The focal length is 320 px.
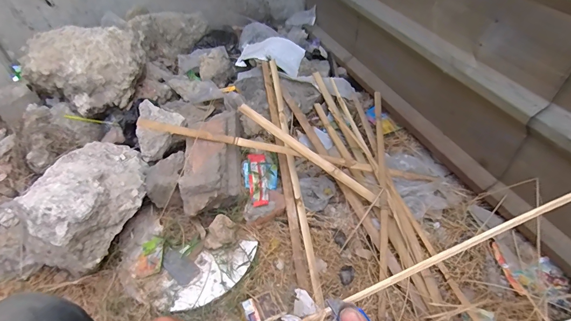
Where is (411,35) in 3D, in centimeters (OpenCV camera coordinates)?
(37.0, -36.9, 94.7)

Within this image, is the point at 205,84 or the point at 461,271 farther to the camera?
the point at 205,84

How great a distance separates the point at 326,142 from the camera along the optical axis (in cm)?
110.0

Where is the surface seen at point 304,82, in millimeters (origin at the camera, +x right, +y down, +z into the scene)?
(72, -303, 1252)

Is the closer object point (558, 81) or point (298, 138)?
point (558, 81)

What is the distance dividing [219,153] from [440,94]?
68.0 cm

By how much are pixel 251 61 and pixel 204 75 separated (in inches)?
7.79

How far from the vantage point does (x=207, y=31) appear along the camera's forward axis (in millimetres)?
1444

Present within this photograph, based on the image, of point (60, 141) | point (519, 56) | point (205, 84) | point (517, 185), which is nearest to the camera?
point (519, 56)

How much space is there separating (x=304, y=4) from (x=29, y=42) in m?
1.130

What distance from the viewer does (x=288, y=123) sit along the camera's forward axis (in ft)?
3.658

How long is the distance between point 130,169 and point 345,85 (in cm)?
82.4

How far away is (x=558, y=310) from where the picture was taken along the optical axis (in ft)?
2.415

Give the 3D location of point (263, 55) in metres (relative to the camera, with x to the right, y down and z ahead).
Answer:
(-0.090, -0.433, 1.325)

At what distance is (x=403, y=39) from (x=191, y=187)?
757 mm

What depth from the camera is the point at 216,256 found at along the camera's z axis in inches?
34.37

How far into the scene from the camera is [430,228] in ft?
2.902

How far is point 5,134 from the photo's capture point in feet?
3.657

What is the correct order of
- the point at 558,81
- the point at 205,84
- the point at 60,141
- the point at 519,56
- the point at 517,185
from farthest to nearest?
the point at 205,84
the point at 60,141
the point at 517,185
the point at 519,56
the point at 558,81

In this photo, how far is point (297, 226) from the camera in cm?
89.8

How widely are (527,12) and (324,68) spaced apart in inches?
29.30

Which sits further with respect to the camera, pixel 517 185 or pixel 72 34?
pixel 72 34

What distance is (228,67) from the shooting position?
127.2 centimetres
